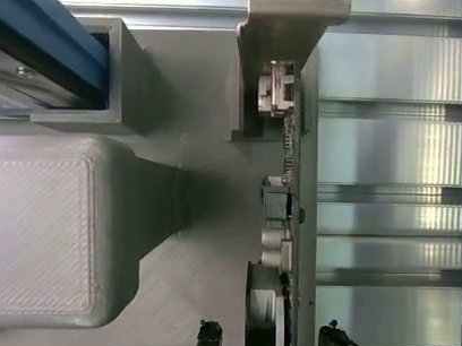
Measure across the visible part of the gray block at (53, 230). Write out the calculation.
True size ≈ 2.7 cm
Endpoints: (53, 133), (53, 327)
Apparent size = 327 − 133 = 194 px
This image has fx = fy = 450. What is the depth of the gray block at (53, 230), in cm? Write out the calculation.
Depth = focal length × true size / apparent size = 450 × 2.7 / 194 = 6.3 cm
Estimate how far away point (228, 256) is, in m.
0.205
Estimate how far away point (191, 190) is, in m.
0.202
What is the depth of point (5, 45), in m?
0.098
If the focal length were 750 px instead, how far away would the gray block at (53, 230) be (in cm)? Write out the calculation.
Depth = focal length × true size / apparent size = 750 × 2.7 / 194 = 10.4 cm
